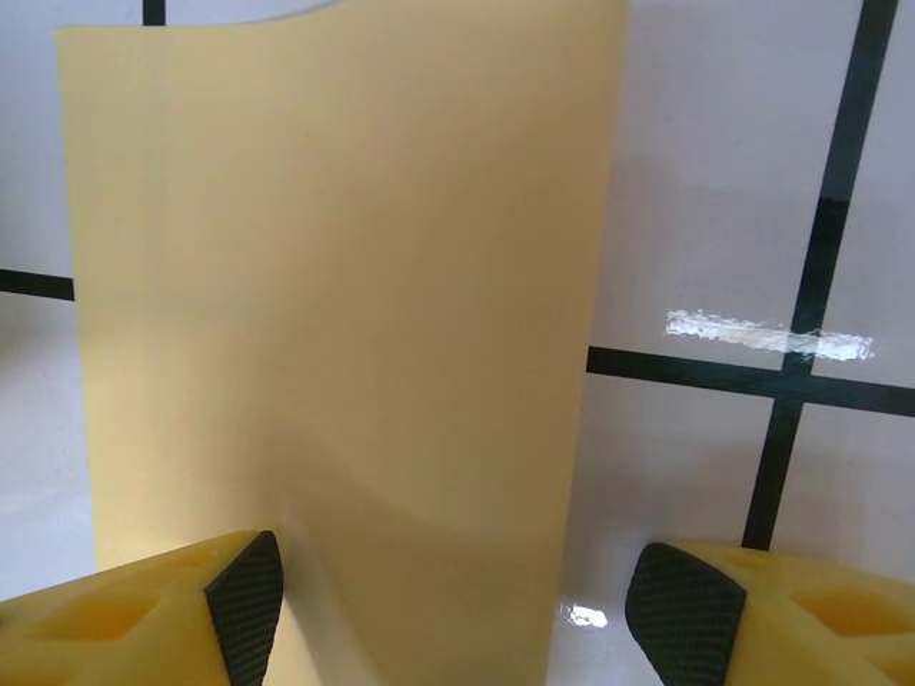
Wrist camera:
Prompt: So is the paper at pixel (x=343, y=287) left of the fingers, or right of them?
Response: Left.

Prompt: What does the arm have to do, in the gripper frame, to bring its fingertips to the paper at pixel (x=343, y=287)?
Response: 1.8 cm left, then 4.5 cm up, then 0.7 cm forward.

